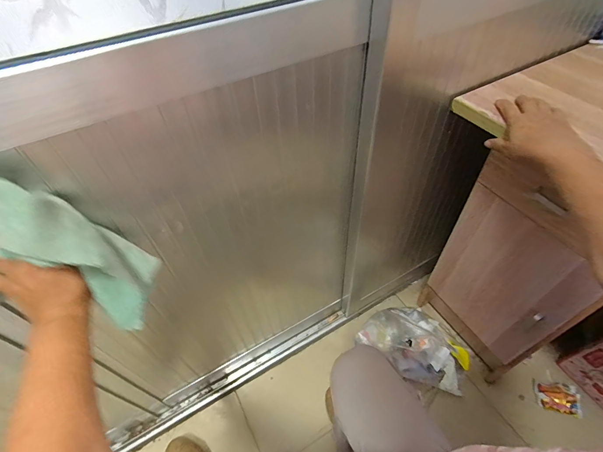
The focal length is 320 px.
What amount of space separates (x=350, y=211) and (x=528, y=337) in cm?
46.3

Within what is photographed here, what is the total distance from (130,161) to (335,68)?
0.970 feet

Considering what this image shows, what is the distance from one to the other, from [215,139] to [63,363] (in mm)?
303

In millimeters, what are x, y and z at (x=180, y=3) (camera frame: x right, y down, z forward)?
(-119, -218, 315)

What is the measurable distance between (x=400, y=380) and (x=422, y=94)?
1.586ft

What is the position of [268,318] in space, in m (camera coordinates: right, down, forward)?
(-0.088, 0.247, 0.862)

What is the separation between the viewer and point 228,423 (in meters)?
0.88

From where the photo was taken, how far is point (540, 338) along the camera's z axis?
0.66m

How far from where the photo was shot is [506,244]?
65.9 centimetres

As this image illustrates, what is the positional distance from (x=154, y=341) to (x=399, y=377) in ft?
1.57

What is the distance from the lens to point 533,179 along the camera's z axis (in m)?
0.53

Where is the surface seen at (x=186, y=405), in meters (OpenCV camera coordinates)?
(-0.323, 0.503, 0.902)

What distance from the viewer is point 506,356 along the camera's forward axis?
0.77 metres

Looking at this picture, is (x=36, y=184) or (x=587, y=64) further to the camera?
(x=587, y=64)

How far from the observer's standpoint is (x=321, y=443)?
0.86 metres

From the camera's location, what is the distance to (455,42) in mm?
493

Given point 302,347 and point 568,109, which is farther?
point 302,347

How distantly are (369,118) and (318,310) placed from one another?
636 mm

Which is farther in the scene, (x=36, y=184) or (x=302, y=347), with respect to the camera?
(x=302, y=347)

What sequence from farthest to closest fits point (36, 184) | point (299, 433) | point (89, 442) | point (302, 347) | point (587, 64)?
1. point (302, 347)
2. point (299, 433)
3. point (587, 64)
4. point (36, 184)
5. point (89, 442)

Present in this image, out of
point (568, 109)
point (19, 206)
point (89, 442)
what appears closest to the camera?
point (89, 442)

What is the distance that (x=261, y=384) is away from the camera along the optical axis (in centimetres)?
94.7

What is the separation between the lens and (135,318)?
0.43 meters
